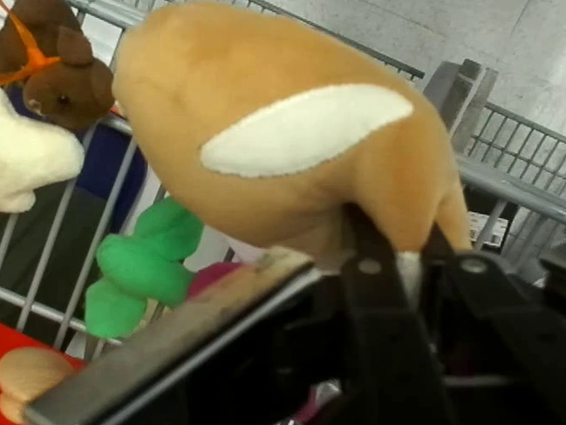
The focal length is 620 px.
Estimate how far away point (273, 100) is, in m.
0.147
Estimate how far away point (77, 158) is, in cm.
26.8
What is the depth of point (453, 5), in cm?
95.7
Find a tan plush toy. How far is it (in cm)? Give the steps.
Location: (265, 92)
Opposite edges: (112, 84), (461, 189)
Span in the image = √((461 − 112)² + (189 − 84)²) = 364 px
True span ≈ 9.4 cm
Distance = focal length × true span ÷ span in the image = 620 × 9.4 ÷ 364 = 16.0 cm
